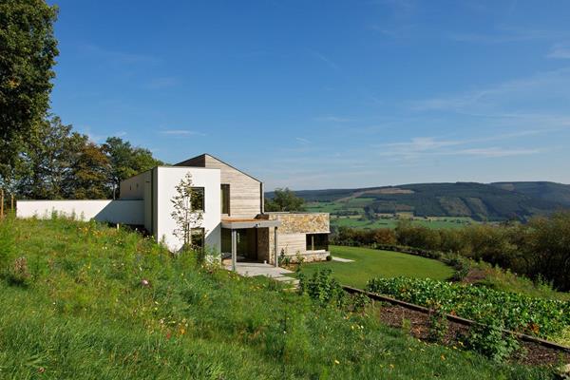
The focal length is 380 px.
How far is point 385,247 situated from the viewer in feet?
104

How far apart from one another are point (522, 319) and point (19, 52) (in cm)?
1825

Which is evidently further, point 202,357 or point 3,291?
point 3,291

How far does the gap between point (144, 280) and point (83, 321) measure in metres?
2.61

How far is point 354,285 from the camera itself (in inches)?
589

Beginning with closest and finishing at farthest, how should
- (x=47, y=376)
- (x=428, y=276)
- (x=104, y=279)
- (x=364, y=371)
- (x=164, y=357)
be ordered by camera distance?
(x=47, y=376) < (x=164, y=357) < (x=364, y=371) < (x=104, y=279) < (x=428, y=276)

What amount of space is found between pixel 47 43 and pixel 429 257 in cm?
2609

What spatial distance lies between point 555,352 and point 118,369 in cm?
663

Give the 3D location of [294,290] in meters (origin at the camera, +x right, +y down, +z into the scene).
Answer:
(0.28, 2.82, 10.58)

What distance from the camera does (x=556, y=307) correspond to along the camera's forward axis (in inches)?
390

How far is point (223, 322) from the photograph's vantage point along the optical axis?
5551 millimetres

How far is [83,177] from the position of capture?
112 ft

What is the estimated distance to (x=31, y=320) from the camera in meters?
3.15

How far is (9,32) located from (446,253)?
96.2 ft

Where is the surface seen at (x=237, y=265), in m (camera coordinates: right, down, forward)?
(-2.58, 4.06, 20.19)

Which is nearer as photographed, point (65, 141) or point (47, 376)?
point (47, 376)

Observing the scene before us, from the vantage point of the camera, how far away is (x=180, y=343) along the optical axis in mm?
3684

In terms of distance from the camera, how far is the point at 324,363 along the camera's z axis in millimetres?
4352

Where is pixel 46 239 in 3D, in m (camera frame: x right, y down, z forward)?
(-6.13, 1.28, 9.63)

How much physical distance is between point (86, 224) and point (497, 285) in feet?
53.8

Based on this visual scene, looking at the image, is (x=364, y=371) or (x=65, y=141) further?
(x=65, y=141)

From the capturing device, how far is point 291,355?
4355 millimetres

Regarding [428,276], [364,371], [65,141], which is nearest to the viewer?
[364,371]
